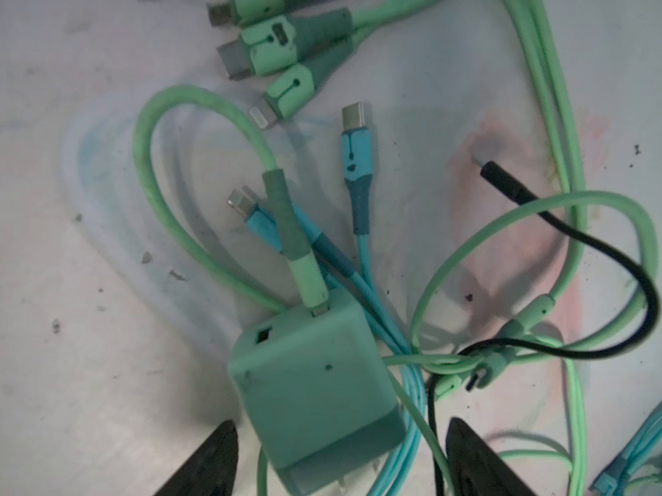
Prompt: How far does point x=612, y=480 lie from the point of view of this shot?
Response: 19 cm

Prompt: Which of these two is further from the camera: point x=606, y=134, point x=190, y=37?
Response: point x=606, y=134

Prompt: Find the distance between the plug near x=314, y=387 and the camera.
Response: 7 cm

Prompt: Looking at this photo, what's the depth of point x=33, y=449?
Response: 8 cm

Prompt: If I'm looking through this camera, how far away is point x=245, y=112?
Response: 9 cm

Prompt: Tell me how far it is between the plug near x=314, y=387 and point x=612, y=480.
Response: 28 cm

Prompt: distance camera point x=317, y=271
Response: 8 cm

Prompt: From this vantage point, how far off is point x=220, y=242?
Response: 9 cm

